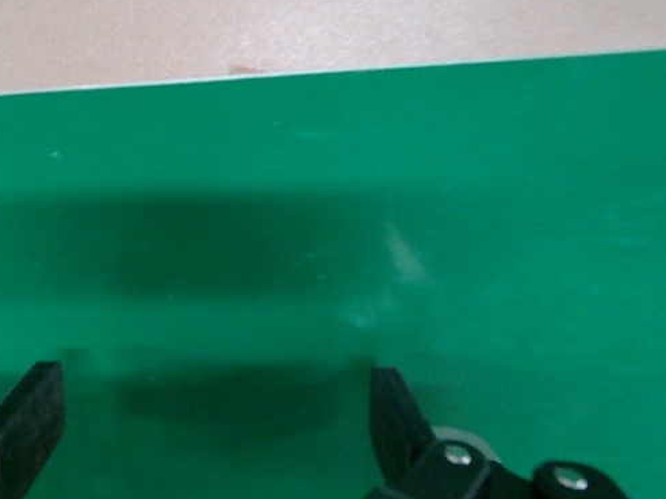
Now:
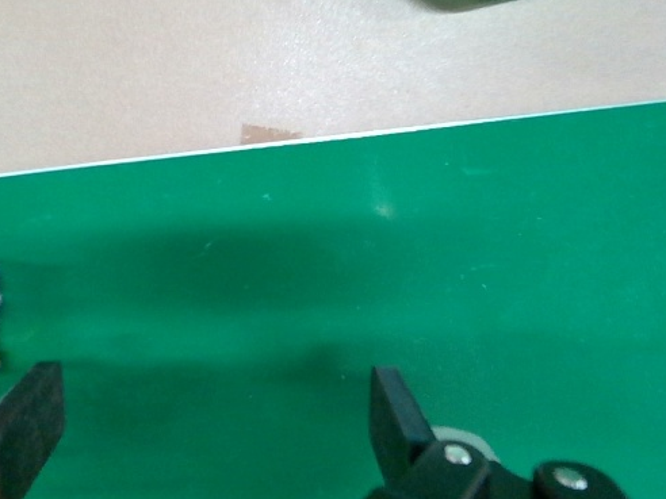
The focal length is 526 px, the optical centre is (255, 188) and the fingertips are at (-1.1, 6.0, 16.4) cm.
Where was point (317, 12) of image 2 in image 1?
out of view
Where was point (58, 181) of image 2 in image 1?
[2, 116]
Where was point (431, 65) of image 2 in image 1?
[457, 3]
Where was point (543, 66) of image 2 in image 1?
[590, 12]
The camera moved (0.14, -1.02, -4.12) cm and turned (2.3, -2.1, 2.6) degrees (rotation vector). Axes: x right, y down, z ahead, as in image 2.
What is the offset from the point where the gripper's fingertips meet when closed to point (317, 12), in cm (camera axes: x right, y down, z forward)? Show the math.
In image 1: out of view, so can't triangulate
Depth by eye ~ 25.0 cm
Right of the camera = (x - centre x) * depth / focal length = (317 - 255) * 25.0 / 526 = 2.9 cm
Down from the camera = (y - centre y) * depth / focal length = (12 - 188) * 25.0 / 526 = -8.4 cm
From the fingertips = (right, down, depth) - fingertips = (2.9, -8.4, 25.0) - (-1.1, 6.0, 16.4) = (4.0, -14.4, 8.6) cm
Between the fingers? no
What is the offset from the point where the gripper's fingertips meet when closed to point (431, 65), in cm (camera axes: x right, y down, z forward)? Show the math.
In image 1: (457, 3)
Lens distortion: small
With the camera's turn undone = (457, 3) rotated by (-2.3, 2.1, -2.6) degrees = (468, 15)
Shift in y = 15 - 65 = -50 px
Pixels from centre = 15 - 188 = -173 px
Depth = (focal length * move down - pixels from centre * move ahead) / shift = (526 * (-1.02) - (-173) * (-4.12)) / (-50) = (-536.52 - 712.76) / (-50) = -1249.28 / (-50) = 25.0 cm
Right of the camera = (x - centre x) * depth / focal length = (431 - 255) * 25.0 / 526 = 8.4 cm
Down from the camera = (y - centre y) * depth / focal length = (65 - 188) * 25.0 / 526 = -5.8 cm
From the fingertips = (right, down, depth) - fingertips = (8.4, -5.8, 25.0) - (-1.1, 6.0, 16.4) = (9.5, -11.8, 8.6) cm
Between the fingers? no
